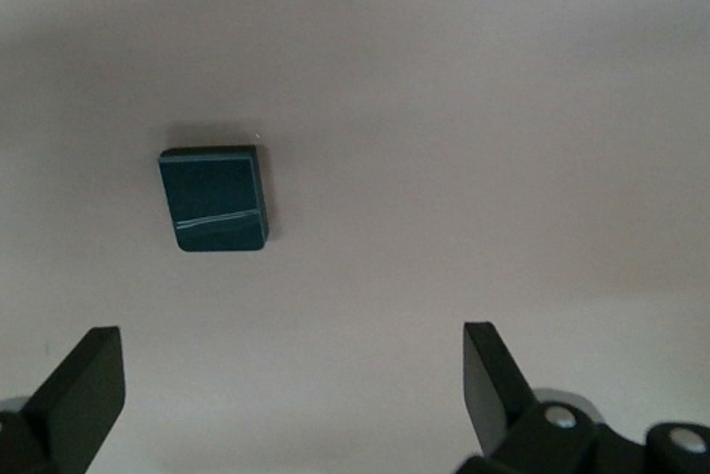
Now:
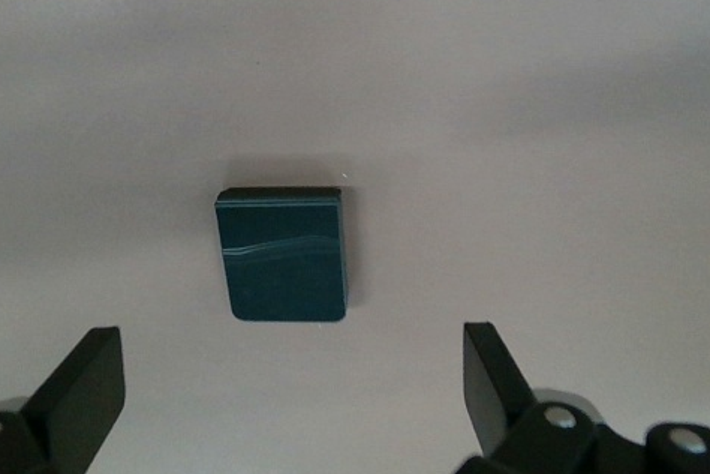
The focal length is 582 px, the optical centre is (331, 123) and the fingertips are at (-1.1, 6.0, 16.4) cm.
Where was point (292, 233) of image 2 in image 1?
[218, 182]
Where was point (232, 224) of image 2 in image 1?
[174, 176]
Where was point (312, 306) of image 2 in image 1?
[239, 240]
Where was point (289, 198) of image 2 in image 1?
[214, 154]
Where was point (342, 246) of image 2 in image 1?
[258, 192]
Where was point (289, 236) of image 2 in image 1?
[216, 184]
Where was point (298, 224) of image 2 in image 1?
[224, 175]
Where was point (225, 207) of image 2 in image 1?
[166, 162]
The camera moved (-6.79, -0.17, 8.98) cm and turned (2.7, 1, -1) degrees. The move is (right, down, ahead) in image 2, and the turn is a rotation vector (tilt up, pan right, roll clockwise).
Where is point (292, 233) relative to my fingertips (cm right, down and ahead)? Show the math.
In image 1: (218, 182)
Lens distortion: small
Corrected for the turn = (218, 182) rotated by (-2.7, -1, 1) degrees = (205, 208)
Disparity in x = 205 − 292 = -87 px
Pixels from centre = 205 − 331 = -126 px
Depth = (focal length × move right − pixels from centre × move ahead) ÷ disparity = (582 × (-6.79) − (-126) × 8.98) ÷ (-87) = (-3951.78 − (-1131.48)) ÷ (-87) = -2820.3 ÷ (-87) = 32.4 cm
Right of the camera = (x − centre x) × depth ÷ focal length = (292 − 331) × 32.4 ÷ 582 = -2.2 cm
Down from the camera = (y − centre y) × depth ÷ focal length = (233 − 123) × 32.4 ÷ 582 = 6.1 cm
Offset = (right, down, depth) − fingertips = (-2.2, 6.1, 32.4) − (-1.1, 6.0, 16.4) = (-1.1, 0.1, 16.0) cm
If I closed now, would that point be between the fingertips? no
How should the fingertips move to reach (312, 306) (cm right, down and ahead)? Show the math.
In image 1: (239, 240)
Lens distortion: small
Corrected for the turn = (239, 240) rotated by (-2.7, -1, 1) degrees = (225, 267)
Disparity in x = 225 − 312 = -87 px
Pixels from centre = 225 − 331 = -106 px
Depth = (focal length × move right − pixels from centre × move ahead) ÷ disparity = (582 × (-6.79) − (-106) × 8.98) ÷ (-87) = (-3951.78 − (-951.88)) ÷ (-87) = -2999.9 ÷ (-87) = 34.5 cm
Right of the camera = (x − centre x) × depth ÷ focal length = (312 − 331) × 34.5 ÷ 582 = -1.1 cm
Down from the camera = (y − centre y) × depth ÷ focal length = (306 − 123) × 34.5 ÷ 582 = 10.8 cm
Offset = (right, down, depth) − fingertips = (-1.1, 10.8, 34.5) − (-1.1, 6.0, 16.4) = (0.0, 4.8, 18.1) cm
If I closed now, would that point be between the fingertips? no
